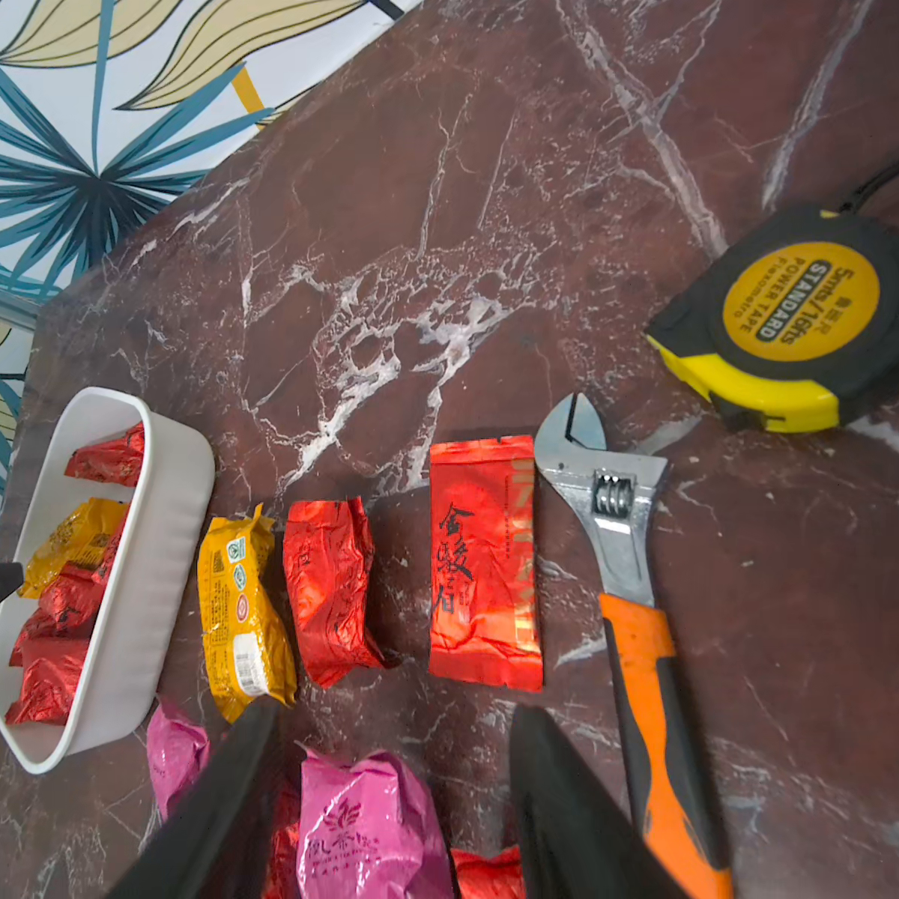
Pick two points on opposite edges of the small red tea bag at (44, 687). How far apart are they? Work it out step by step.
Actual size ≈ 6.0 cm
Opposite edges: (37, 721), (57, 638)
Size in the image = √((57 − 37)² + (721 − 638)²) = 85 px
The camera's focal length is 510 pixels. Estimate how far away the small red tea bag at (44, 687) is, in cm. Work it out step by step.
Distance from the camera = focal length × actual size / size in the image = 510 × 6.0 / 85 = 36.0 cm
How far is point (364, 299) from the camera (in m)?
0.34
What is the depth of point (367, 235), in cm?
35.5
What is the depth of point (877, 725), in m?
0.16
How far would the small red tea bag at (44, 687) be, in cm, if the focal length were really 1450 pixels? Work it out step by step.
Distance from the camera = focal length × actual size / size in the image = 1450 × 6.0 / 85 = 102.4 cm
